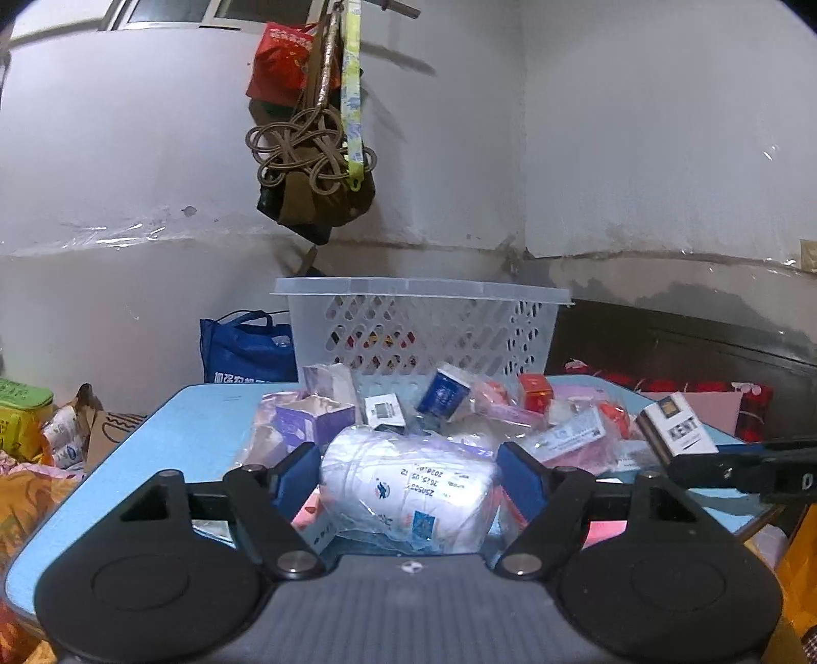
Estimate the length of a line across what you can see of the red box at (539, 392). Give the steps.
Real span ~ 2.6 cm
Edge pixels: (521, 395), (553, 391)
Apparent span = sqrt((553 - 521)**2 + (395 - 391)**2) = 32 px
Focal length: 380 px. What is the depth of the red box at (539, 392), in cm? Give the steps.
Distance from the camera = focal length * real span / apparent span = 380 * 2.6 / 32 = 30.9 cm
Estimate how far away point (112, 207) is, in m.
0.691
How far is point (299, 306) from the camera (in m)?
0.313
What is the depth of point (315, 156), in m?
0.740
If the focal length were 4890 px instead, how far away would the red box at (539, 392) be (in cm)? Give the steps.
Distance from the camera = focal length * real span / apparent span = 4890 * 2.6 / 32 = 397.3 cm
